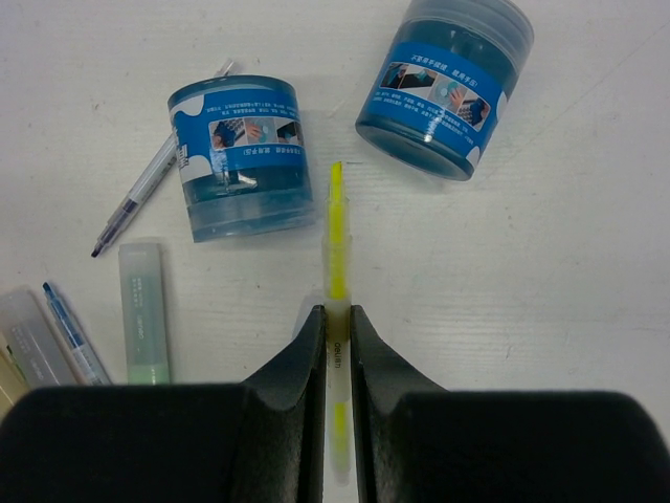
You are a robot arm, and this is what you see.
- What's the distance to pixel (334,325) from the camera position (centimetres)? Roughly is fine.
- 14 centimetres
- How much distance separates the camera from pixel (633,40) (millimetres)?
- 229 millimetres
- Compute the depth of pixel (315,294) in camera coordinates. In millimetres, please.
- 250 millimetres
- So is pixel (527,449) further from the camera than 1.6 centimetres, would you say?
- Yes
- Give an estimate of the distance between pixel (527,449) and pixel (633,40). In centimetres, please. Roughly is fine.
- 28 centimetres
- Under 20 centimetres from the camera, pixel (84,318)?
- No
